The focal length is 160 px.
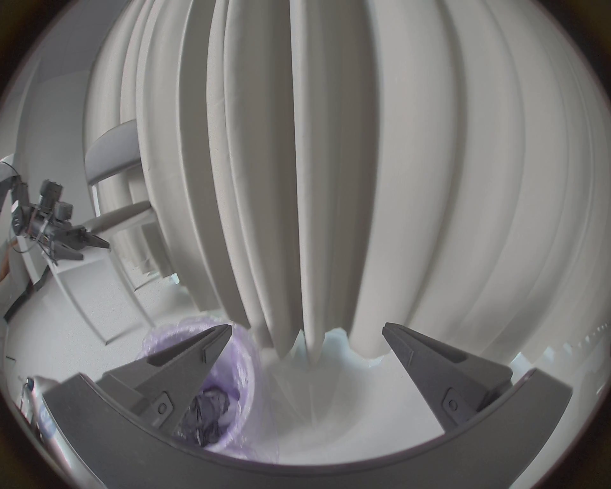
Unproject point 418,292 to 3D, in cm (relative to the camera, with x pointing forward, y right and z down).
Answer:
(28.3, 22.7, 9.2)

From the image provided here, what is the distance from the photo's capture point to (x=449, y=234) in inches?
8.37

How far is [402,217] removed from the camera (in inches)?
8.44

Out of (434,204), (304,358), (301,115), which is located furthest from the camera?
(304,358)

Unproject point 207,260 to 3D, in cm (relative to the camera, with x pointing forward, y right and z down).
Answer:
(33.6, -21.7, 3.2)

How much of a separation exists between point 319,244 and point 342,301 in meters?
0.247

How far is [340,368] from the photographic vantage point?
39.5 centimetres

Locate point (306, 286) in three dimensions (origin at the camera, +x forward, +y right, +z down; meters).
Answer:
(0.254, 0.002, 0.064)

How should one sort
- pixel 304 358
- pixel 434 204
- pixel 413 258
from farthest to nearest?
1. pixel 304 358
2. pixel 413 258
3. pixel 434 204

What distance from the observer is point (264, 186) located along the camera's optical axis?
237mm

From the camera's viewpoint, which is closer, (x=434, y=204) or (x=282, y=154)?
(x=434, y=204)

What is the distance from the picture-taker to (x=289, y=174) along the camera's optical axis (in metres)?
0.256

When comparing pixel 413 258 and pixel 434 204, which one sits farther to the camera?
pixel 413 258

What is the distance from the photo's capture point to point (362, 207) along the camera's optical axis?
0.263m

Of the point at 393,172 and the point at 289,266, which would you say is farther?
the point at 289,266

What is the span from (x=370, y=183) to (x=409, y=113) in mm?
115

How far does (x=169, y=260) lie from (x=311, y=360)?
80.1 cm

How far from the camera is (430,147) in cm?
15.8

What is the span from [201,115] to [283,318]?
0.459 metres

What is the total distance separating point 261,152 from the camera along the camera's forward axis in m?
0.215

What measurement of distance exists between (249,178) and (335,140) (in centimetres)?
12.9

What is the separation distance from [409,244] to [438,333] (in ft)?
0.907

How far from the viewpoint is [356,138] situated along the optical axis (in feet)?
0.700
